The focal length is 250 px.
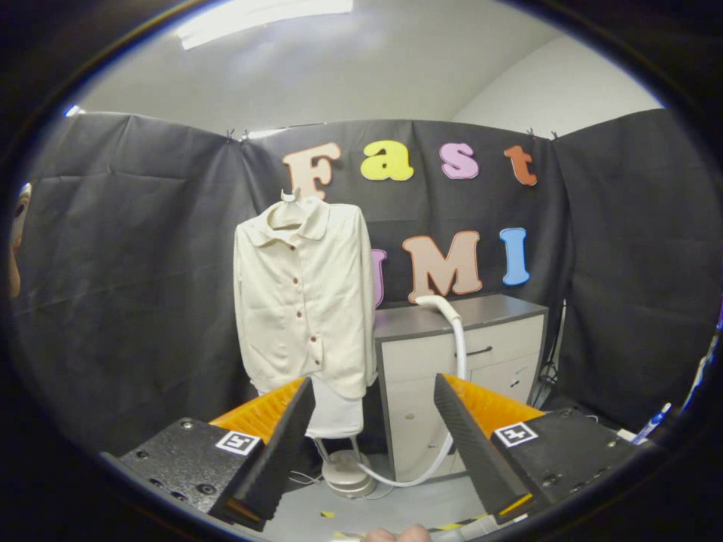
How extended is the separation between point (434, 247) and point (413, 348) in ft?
1.87

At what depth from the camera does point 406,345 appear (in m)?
0.63

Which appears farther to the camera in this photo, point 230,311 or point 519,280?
point 519,280

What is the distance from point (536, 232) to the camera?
3.301ft

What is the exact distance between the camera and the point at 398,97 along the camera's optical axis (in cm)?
176.1

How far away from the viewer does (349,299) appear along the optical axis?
67.1cm

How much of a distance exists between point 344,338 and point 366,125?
1.11 meters

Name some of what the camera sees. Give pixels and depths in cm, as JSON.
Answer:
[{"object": "grey-topped cabinet", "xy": [489, 353], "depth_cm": 62.1}, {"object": "cream button-up shirt", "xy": [305, 301], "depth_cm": 67.0}]

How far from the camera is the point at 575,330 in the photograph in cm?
92.2

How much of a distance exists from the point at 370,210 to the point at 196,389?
3.633 feet

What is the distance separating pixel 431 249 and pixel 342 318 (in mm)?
570

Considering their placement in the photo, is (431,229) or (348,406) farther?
(431,229)

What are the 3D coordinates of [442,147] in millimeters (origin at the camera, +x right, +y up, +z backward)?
(379, 691, -1012)

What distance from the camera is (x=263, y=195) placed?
3.453ft

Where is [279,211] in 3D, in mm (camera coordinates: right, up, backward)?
(-260, 214, -728)

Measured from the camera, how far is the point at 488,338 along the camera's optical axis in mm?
616

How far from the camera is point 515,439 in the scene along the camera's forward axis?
2.14 inches

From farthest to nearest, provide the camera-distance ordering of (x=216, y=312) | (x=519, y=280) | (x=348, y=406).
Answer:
(x=519, y=280)
(x=216, y=312)
(x=348, y=406)
